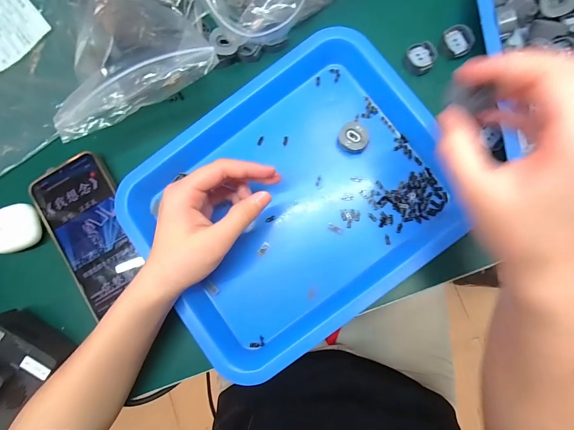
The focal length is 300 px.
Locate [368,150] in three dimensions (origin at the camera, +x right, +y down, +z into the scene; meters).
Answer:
(0.079, -0.063, 0.294)

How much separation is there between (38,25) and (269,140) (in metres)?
0.295

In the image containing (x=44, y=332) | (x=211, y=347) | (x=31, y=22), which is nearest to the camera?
(x=211, y=347)

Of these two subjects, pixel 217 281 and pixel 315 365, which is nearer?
pixel 217 281

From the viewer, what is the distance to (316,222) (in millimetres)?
294

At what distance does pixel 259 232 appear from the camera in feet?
0.978

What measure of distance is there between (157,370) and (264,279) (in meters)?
0.133

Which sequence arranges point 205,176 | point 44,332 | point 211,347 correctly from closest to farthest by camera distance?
1. point 205,176
2. point 211,347
3. point 44,332

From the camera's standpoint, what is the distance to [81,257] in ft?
0.967

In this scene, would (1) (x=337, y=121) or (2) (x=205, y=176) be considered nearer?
(2) (x=205, y=176)

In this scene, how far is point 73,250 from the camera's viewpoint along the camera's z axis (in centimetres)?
29.7

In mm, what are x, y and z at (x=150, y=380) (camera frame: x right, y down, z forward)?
(-129, 157, 287)

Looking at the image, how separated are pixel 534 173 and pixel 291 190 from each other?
18.8 cm

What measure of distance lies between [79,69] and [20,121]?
12.3cm

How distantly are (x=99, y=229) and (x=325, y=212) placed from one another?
224mm

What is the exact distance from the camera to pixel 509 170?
162 millimetres

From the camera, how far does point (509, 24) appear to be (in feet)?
0.874

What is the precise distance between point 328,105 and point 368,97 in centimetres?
4.0

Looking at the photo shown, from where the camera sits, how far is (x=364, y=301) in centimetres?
27.4

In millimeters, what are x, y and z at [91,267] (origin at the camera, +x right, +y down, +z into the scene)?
(-192, 52, 298)

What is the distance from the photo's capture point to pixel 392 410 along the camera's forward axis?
38.0 centimetres

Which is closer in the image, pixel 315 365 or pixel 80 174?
pixel 80 174

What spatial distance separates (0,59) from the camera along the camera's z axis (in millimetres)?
339
